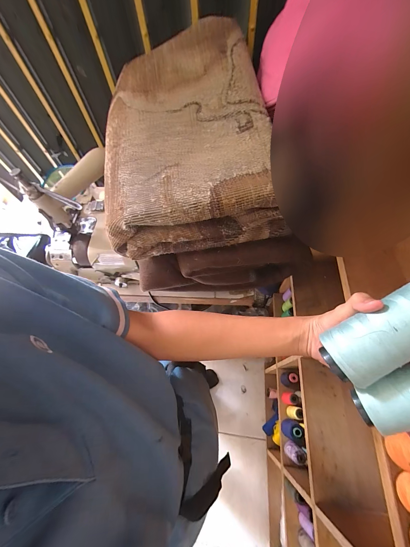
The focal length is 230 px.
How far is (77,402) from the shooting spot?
205mm

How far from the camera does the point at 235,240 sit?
487 millimetres

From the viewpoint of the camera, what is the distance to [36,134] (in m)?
0.86

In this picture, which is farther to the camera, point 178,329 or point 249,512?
point 249,512

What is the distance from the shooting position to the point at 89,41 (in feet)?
1.91

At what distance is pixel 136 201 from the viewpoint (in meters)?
0.41

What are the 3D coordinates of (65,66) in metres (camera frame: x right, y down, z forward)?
(-0.401, -0.598, 0.659)

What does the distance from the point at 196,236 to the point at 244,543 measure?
4.407 feet

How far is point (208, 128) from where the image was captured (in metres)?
0.50

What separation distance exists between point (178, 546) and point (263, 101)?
779 mm

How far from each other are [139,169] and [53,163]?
78.0 cm

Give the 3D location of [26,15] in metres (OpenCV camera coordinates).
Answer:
(-0.437, -0.631, 0.557)

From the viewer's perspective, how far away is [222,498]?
1.08 m

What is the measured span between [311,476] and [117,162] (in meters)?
0.86

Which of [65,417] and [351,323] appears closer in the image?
[65,417]

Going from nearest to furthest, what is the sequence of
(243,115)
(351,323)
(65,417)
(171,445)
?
(65,417)
(351,323)
(171,445)
(243,115)

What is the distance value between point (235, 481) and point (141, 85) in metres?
1.57

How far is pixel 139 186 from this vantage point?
1.406 ft

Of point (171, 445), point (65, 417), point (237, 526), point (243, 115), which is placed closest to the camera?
point (65, 417)

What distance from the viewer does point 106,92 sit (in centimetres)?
70.2

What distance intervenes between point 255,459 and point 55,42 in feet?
5.63

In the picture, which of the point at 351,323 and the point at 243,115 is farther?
the point at 243,115

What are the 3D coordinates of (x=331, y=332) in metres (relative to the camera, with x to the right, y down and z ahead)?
(0.131, 0.061, 0.235)
